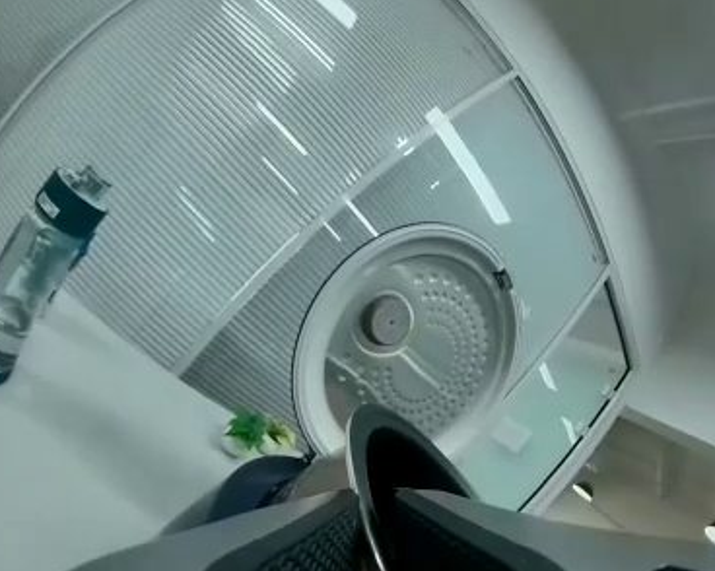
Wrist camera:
> Camera-to-point column 204, row 158 range? (in meters) Just the number.
0.83
> Give the 3D distance separating point column 234, row 191 and point column 644, row 280. (in meters) Just the number.
2.29
> depth of point column 589, row 185
(in meters) Just the number.
1.26
> Compare the depth of point column 533, row 457 and point column 234, row 191. Which is farther?
point column 533, row 457
> Under 0.7 metres from the camera, point column 558, row 305? True or false?
False
> Depth to point column 644, row 280, please. (in meters) Just the number.
1.45
> Say whether point column 620, row 311 is located less than 3 metres from the camera that shot this. True or false?
True
